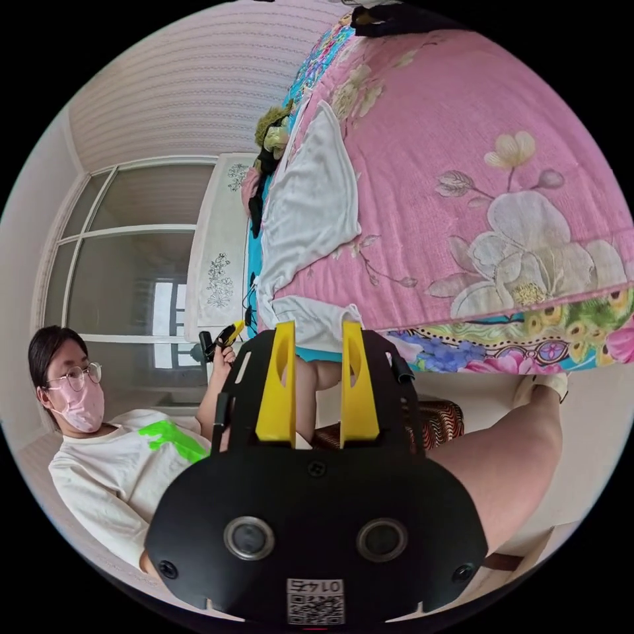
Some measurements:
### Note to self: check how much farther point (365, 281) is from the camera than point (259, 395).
approximately 12.3 cm

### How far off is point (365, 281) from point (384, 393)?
approximately 14.6 cm

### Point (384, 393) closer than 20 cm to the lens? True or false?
true

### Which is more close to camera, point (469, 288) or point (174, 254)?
point (469, 288)

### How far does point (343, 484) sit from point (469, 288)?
approximately 13.5 cm

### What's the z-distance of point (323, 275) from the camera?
approximately 27.8 cm

